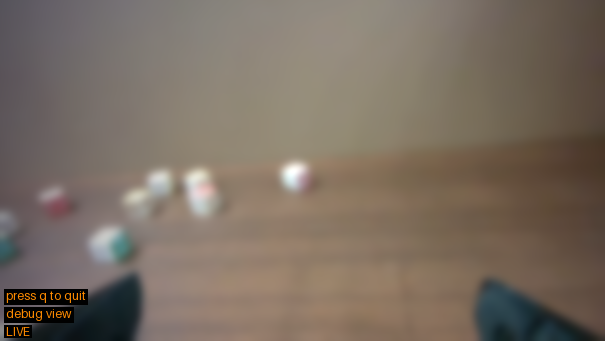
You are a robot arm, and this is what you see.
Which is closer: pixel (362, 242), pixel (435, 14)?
pixel (362, 242)

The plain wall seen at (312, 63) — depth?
~569 mm

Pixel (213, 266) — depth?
~396 mm

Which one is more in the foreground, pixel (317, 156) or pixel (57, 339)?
pixel (57, 339)

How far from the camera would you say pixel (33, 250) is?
~469 mm

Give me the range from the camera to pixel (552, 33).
~527 mm

